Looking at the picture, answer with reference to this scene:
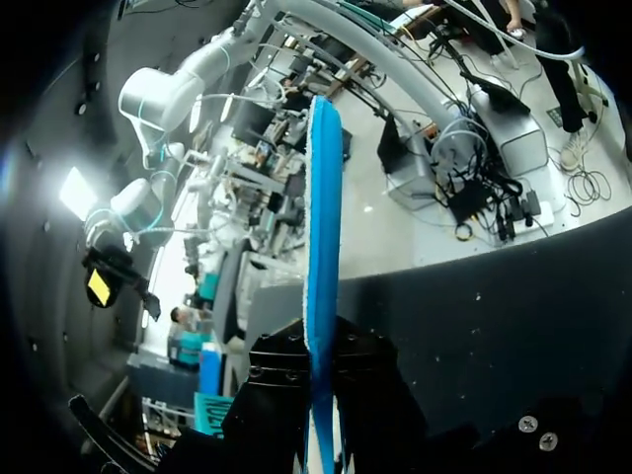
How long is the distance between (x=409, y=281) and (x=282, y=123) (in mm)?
2281

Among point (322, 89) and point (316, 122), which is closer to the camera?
point (316, 122)

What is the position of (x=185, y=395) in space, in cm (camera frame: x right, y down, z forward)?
(-112.4, 125.2, 108.4)

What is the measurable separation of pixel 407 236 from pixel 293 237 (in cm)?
149.2

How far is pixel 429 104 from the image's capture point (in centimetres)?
59.2

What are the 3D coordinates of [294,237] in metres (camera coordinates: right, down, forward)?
(-0.308, -0.063, 2.352)

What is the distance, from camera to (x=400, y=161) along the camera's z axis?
89.4cm

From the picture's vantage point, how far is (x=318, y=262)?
6.8cm

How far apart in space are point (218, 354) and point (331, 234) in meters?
1.50

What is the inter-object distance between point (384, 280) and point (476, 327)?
0.12 meters

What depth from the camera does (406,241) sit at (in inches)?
43.92

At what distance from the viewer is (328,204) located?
0.224ft

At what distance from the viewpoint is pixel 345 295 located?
0.29 meters

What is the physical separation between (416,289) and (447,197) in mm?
834

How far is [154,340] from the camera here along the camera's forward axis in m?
3.51

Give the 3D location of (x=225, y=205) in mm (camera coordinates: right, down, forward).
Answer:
(-1762, -681, 3498)

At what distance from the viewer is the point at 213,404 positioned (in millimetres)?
420

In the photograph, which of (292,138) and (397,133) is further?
(292,138)

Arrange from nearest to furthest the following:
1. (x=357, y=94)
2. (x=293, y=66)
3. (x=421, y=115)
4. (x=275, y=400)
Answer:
1. (x=275, y=400)
2. (x=357, y=94)
3. (x=421, y=115)
4. (x=293, y=66)

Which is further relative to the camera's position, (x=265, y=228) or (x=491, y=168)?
(x=265, y=228)

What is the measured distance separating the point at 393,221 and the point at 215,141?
569.1 cm

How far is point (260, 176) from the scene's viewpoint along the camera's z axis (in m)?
2.02

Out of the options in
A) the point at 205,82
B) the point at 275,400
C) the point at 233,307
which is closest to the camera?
the point at 275,400
